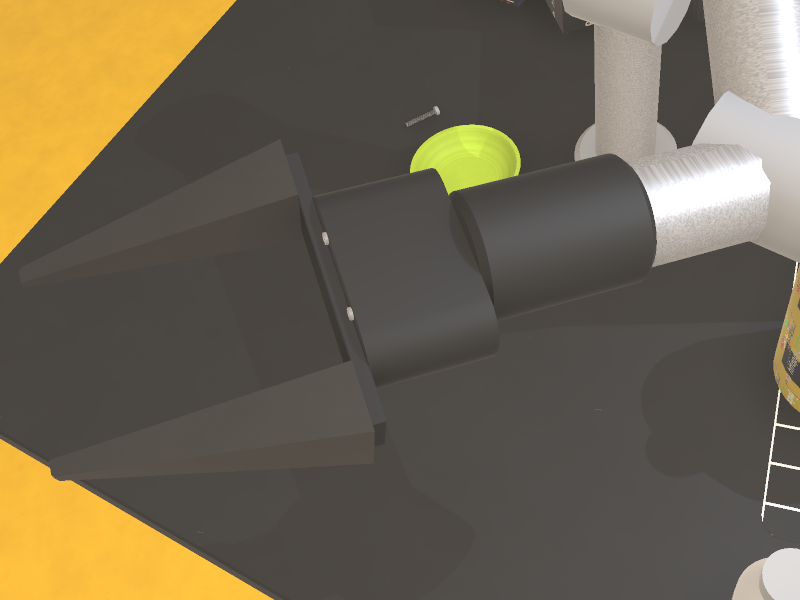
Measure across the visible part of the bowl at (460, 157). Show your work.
Real size ~ 8.6 cm
Edges: (410, 172), (513, 143)
Size in the image = sqrt((513 - 410)**2 + (172 - 143)**2) = 107 px
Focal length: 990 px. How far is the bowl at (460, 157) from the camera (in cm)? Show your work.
Distance from the camera = focal length * real size / size in the image = 990 * 8.6 / 107 = 79.6 cm
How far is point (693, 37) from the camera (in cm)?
85.6
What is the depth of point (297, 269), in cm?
79.0
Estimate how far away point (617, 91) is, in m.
0.68
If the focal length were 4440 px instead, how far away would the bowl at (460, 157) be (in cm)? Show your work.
Distance from the camera = focal length * real size / size in the image = 4440 * 8.6 / 107 = 356.9 cm
